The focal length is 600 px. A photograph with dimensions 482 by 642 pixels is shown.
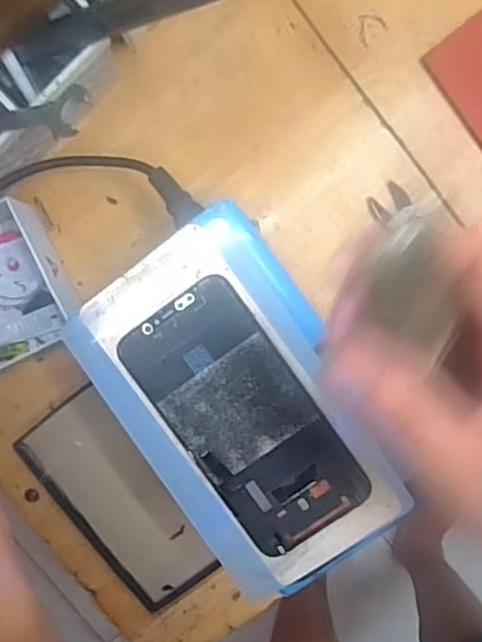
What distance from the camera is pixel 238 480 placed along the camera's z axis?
316 millimetres

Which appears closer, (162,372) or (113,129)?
(162,372)

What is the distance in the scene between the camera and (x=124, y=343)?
12.49 inches

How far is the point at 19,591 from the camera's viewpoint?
22.5cm

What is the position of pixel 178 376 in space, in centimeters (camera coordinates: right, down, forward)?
(-3.4, 3.1, 31.6)

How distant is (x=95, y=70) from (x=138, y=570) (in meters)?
0.366

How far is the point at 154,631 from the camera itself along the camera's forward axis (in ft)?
1.506

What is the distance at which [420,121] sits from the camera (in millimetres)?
445

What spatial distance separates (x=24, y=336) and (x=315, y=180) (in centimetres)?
24.6

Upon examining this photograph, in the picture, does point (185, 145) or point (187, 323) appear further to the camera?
point (185, 145)

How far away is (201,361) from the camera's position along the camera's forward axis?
31.5 centimetres

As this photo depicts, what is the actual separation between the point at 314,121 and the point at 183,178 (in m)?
0.102

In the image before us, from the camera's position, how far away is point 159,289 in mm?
317

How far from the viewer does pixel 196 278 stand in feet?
1.037

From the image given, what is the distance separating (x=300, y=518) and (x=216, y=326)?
4.45 inches

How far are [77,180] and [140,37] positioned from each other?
10.8 cm

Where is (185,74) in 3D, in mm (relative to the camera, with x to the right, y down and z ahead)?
(-41, -174, 442)

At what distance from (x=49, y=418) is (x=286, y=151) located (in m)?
0.269

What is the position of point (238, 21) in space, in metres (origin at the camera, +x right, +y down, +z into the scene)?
(-0.004, -0.207, 0.438)

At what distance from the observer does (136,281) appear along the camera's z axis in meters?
0.319

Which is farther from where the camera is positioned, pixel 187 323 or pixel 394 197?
pixel 394 197
